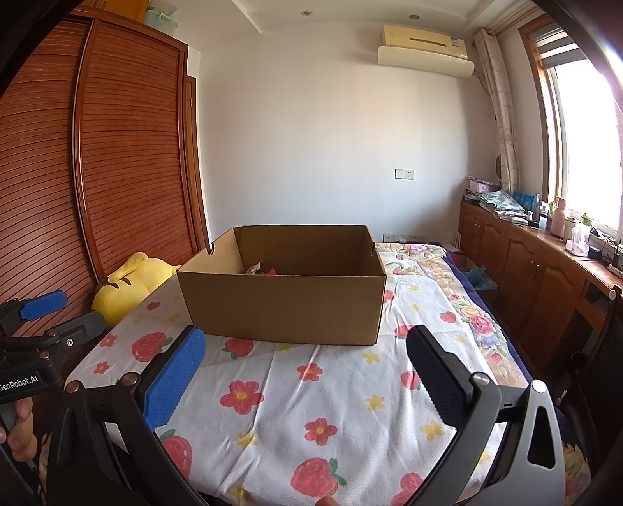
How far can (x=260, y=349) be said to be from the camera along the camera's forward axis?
12.63 inches

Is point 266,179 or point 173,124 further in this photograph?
point 266,179

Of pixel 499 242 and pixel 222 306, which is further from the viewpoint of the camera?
pixel 499 242

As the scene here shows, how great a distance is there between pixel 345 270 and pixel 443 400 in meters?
0.433

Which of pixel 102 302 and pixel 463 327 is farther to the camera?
pixel 102 302

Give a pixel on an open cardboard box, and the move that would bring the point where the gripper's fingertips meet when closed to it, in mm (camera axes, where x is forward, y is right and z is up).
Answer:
[286, 304], offset (168, -25, -18)

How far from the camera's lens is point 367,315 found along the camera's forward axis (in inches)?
11.45

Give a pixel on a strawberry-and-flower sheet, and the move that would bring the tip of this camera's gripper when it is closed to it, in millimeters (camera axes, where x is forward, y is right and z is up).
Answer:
(311, 393), offset (119, 6, -117)

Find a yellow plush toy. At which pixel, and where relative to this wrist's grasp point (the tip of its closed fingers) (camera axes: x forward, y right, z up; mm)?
[130,281], offset (499, -571, -32)

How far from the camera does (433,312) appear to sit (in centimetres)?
36.7

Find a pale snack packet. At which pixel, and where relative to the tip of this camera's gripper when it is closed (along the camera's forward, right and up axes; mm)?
[255,268], offset (345, -101, 22)

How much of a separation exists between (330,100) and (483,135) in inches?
53.52

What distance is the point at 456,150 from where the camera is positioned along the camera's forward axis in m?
1.567

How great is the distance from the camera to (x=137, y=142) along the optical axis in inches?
28.74

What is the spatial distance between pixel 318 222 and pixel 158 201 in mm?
1354

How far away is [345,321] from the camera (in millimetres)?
299

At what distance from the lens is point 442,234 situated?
1.882 metres

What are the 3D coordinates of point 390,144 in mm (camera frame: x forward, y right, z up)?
(1663, 673, 920)

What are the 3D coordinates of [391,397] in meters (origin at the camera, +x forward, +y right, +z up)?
(0.230, 0.098, -0.156)

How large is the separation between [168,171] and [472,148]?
2.230 metres

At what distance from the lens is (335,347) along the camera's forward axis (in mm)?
317
